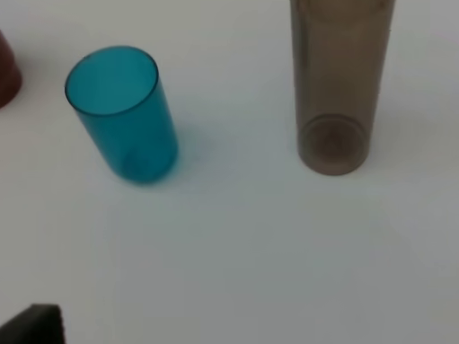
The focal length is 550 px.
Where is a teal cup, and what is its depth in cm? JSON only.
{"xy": [124, 115], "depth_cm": 38.4}
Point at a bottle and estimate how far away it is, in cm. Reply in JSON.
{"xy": [338, 72], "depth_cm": 35.1}
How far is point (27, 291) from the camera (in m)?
0.410
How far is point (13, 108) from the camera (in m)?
0.501
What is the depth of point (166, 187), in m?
0.455
